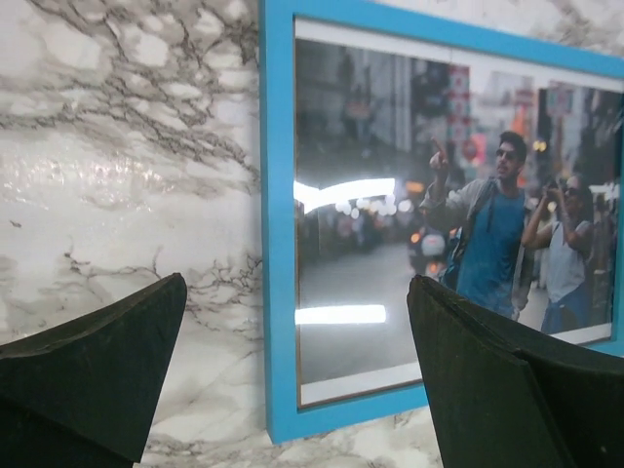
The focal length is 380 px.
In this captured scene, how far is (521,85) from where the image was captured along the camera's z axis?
365 mm

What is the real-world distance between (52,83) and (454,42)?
1.012ft

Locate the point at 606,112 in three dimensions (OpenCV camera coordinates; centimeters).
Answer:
(32.1, -13.8, 41.4)

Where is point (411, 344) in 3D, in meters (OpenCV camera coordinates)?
(0.087, 0.095, 0.340)

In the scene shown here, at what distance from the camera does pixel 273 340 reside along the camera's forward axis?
0.28 metres

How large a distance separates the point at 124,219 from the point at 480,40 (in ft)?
1.09

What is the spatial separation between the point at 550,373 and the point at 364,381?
0.28m

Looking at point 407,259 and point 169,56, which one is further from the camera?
point 407,259

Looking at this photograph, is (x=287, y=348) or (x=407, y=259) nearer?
(x=287, y=348)

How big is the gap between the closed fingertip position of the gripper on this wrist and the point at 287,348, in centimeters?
15.4

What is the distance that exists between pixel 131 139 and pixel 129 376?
197 millimetres

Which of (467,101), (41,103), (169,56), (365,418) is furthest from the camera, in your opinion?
(467,101)

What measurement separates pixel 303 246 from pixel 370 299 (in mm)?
76

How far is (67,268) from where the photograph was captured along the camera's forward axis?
245 millimetres

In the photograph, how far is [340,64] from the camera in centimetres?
29.5

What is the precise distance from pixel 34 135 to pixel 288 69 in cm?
16.9

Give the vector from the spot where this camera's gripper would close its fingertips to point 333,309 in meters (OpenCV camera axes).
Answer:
(0.022, 0.038, 0.159)

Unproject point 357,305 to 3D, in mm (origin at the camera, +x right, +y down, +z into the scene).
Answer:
(35, 55, 316)

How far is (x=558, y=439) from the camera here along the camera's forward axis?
0.06 meters

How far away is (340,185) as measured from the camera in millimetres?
302

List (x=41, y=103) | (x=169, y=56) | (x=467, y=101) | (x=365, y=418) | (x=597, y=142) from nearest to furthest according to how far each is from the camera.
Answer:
(x=41, y=103), (x=169, y=56), (x=365, y=418), (x=467, y=101), (x=597, y=142)

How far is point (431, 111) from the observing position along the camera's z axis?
329 millimetres

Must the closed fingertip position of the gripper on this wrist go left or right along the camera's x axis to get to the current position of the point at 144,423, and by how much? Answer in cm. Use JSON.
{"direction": "left", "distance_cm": 4.4}

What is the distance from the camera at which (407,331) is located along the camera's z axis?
33.7 centimetres

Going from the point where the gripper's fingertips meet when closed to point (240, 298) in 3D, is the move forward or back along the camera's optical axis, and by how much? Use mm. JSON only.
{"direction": "forward", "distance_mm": 140}

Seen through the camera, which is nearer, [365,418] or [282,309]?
[282,309]

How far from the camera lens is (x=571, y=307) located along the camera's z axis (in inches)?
16.42
